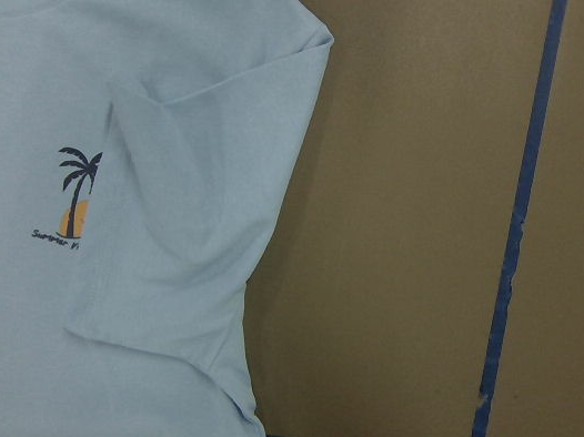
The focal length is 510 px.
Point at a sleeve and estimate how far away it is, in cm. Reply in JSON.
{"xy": [195, 168], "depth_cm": 34.2}
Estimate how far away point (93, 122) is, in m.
0.34
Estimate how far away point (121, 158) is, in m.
0.34
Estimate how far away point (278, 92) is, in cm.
33.9
